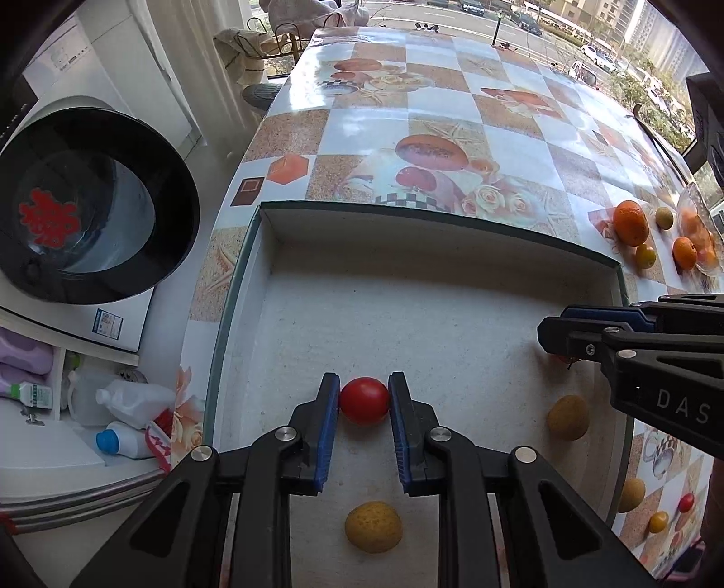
range to the yellowish-brown fruit @ 373,527: 3.5 inches.
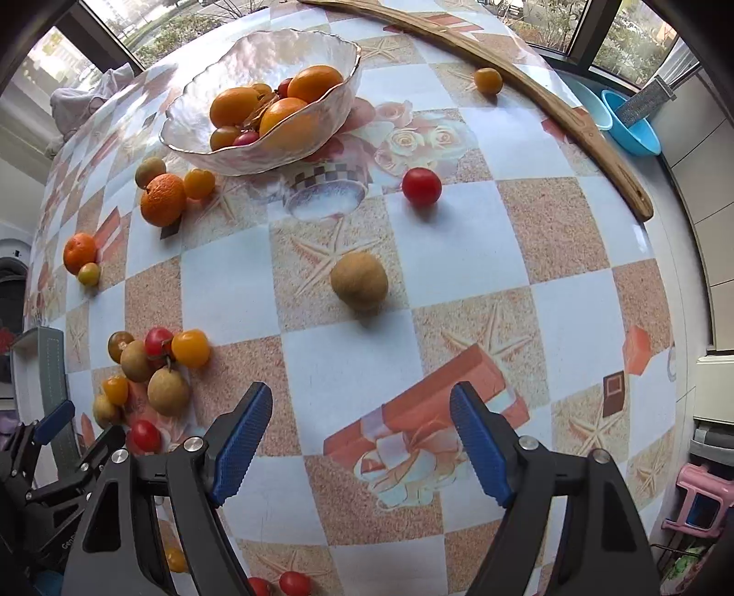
range to the red tomato @ 421,186: 5.0 inches.
